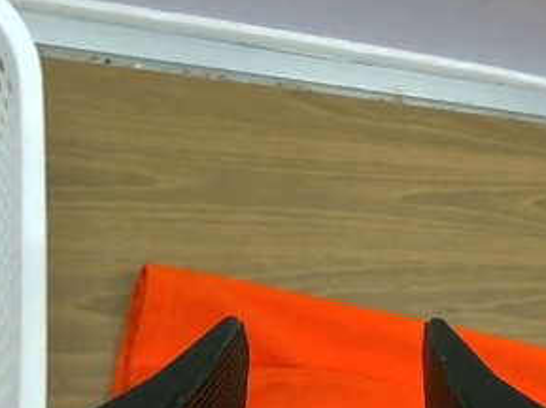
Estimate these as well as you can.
Locate the worktop and estimate the distance from the camera (metres). Answer 'N/A' if you can't see it. -> [509, 216], 0.471 metres
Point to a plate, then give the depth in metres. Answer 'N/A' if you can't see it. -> N/A
